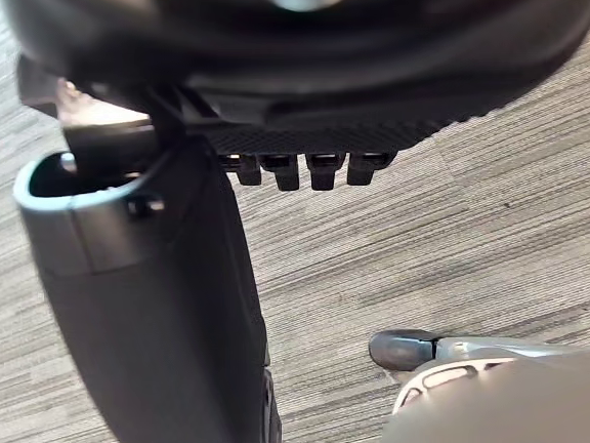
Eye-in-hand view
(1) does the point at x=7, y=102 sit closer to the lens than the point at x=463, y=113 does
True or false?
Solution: false
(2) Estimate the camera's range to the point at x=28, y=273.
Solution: 80.4 cm
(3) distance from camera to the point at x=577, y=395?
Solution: 17.9 cm
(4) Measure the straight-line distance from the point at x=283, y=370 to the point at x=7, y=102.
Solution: 126.1 cm
